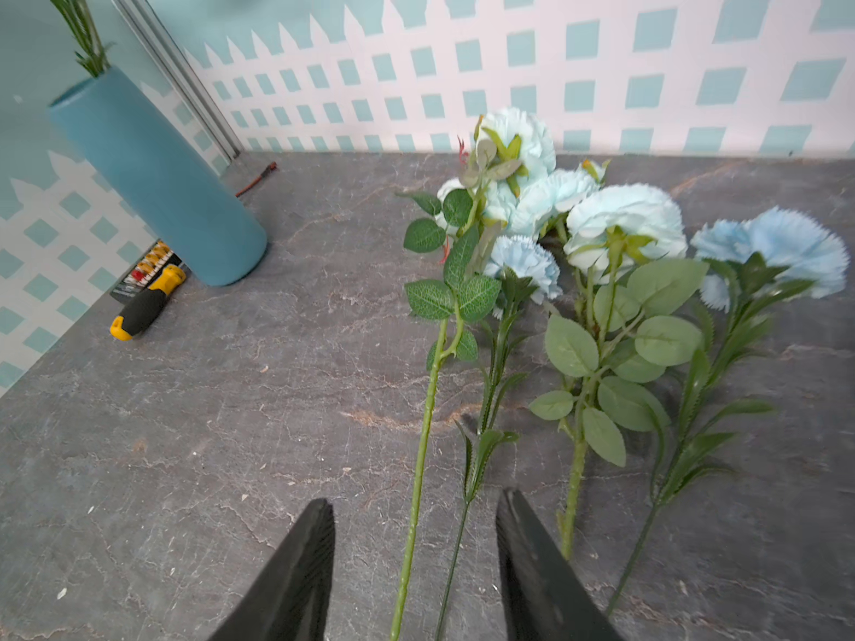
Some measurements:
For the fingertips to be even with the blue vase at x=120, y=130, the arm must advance 30.9cm.
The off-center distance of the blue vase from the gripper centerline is 26.9cm left.
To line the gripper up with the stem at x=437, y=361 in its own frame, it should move 1.9cm right and 5.8cm down.
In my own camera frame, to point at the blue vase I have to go up.
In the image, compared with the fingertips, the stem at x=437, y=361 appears higher.
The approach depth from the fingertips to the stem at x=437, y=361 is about 16.4cm.
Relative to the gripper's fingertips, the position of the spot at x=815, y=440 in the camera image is higher.
